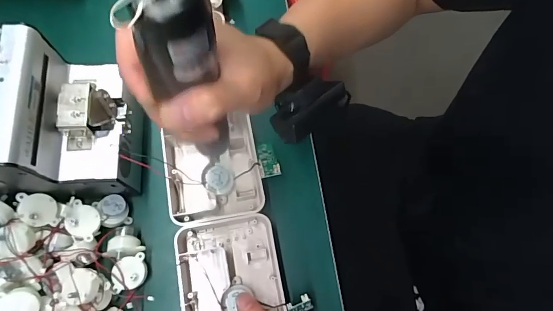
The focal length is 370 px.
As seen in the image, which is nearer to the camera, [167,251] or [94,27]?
[167,251]

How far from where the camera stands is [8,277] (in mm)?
343

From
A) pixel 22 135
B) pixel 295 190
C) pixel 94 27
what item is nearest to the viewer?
pixel 22 135

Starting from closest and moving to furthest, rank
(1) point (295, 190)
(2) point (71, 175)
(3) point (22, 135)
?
(3) point (22, 135) < (2) point (71, 175) < (1) point (295, 190)

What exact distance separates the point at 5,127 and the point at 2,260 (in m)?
0.143

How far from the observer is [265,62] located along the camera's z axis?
0.851 ft

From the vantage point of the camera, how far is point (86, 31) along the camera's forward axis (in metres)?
0.507

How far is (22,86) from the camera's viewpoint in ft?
0.986

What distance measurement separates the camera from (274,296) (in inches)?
15.42

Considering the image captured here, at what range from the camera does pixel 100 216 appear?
0.379 m

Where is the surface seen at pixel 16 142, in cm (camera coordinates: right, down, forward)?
(-20.6, -1.0, 29.0)

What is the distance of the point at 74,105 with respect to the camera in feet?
1.102

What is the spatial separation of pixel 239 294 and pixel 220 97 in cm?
22.0

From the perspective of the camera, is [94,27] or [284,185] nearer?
[284,185]

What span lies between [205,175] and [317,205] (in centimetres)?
13.3

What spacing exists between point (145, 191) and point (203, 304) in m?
0.166

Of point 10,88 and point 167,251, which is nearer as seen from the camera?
point 10,88

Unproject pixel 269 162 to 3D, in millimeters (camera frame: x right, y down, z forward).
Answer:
(-8, 8, 410)

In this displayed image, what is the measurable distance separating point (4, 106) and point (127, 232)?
16.5 cm

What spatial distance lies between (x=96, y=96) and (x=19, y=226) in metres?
0.143

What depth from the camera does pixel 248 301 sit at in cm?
35.2

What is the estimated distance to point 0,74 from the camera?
294 mm

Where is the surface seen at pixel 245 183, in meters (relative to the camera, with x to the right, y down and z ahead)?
(-0.036, 0.032, 0.427)
